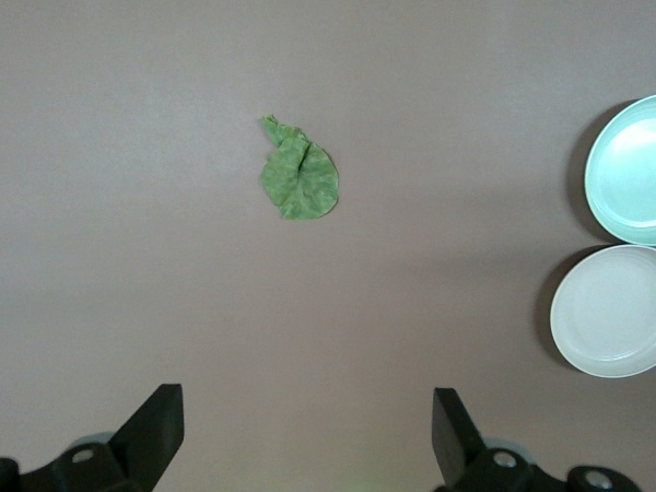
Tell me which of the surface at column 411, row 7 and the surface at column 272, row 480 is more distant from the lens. The surface at column 272, row 480
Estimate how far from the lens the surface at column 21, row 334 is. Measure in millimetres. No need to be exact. 647 millimetres
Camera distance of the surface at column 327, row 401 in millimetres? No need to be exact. 651 millimetres
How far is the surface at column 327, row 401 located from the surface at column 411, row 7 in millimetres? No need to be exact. 568 millimetres
